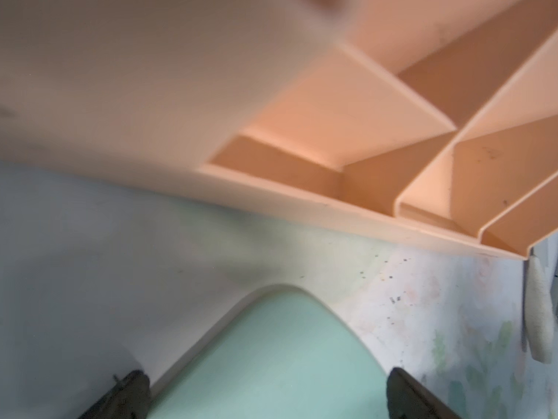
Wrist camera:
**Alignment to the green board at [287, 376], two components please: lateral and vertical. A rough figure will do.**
right 0.01 m; down 0.03 m

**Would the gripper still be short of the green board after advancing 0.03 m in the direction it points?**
no

